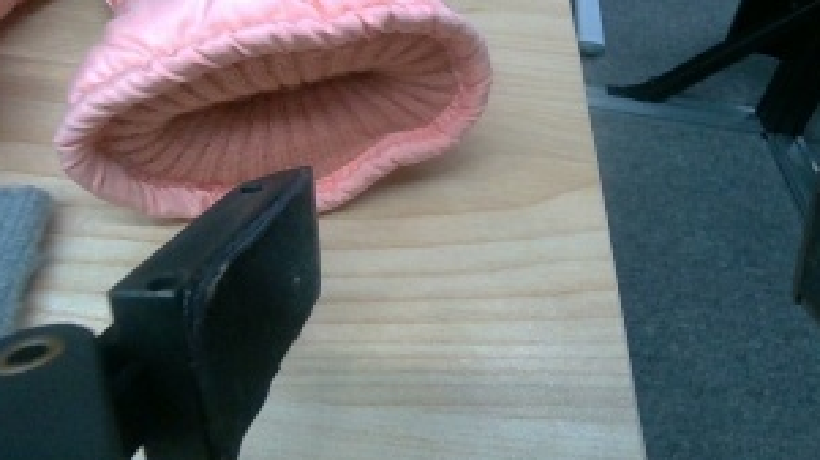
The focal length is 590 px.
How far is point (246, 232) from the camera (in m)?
0.07
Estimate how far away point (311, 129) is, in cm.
14.9
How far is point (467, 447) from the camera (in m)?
0.12
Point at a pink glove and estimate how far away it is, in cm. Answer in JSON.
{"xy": [284, 58], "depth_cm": 12.7}
